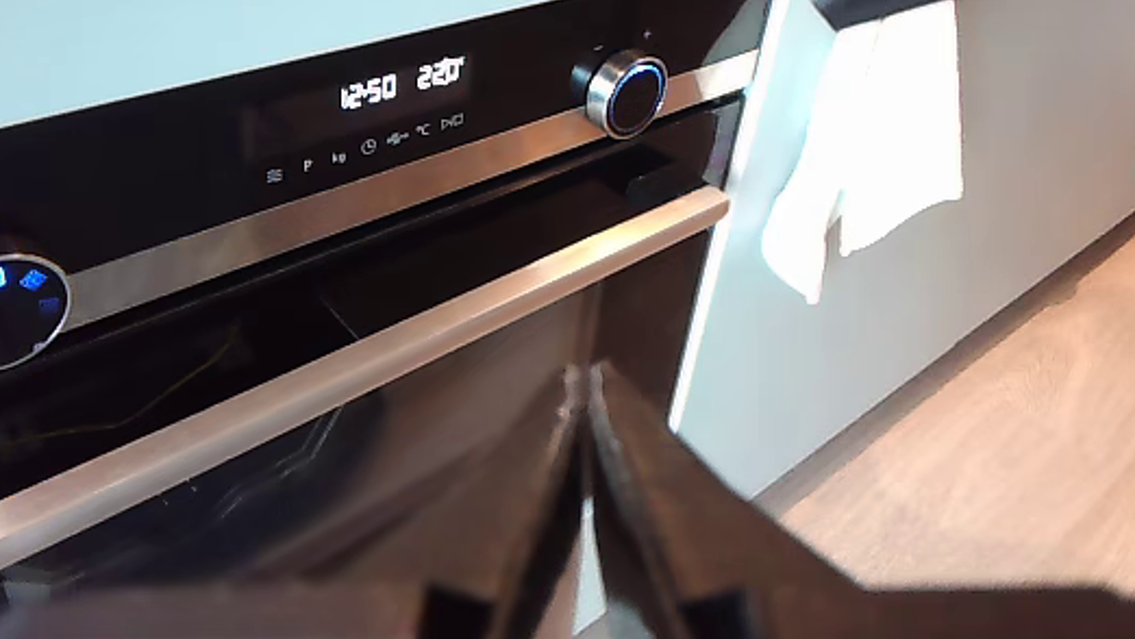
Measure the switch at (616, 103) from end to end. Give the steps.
Real size: about 5.0 cm
Edge pixels: (614, 138), (620, 51)
Size in the image = sqrt((620 - 614)^2 + (138 - 51)^2) = 87 px
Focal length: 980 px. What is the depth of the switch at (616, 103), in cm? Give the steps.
Depth = focal length * real size / size in the image = 980 * 5.0 / 87 = 56.3 cm
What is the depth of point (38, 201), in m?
0.361
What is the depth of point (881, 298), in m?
1.009
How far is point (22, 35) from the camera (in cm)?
32.5
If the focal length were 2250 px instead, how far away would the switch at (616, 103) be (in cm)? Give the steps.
Depth = focal length * real size / size in the image = 2250 * 5.0 / 87 = 129.3 cm
